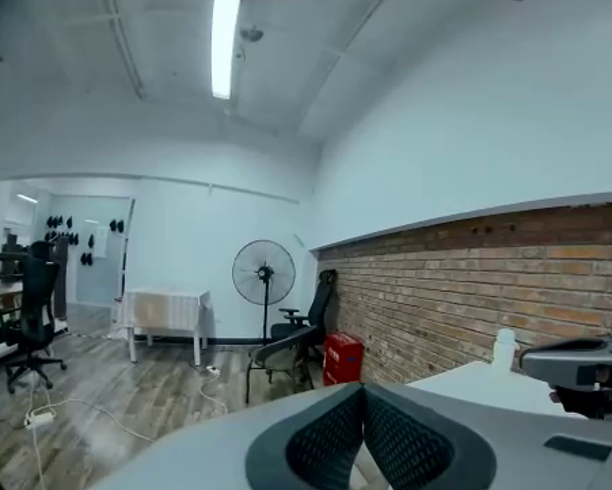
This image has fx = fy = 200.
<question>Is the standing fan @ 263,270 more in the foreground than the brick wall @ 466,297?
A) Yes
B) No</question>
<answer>B</answer>
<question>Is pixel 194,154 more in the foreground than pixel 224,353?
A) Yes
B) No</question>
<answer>B</answer>
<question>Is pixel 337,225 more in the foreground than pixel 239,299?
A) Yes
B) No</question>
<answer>A</answer>
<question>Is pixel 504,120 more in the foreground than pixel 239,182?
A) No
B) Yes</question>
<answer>B</answer>
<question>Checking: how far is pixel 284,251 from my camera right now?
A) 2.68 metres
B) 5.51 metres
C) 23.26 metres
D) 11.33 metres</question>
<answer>A</answer>
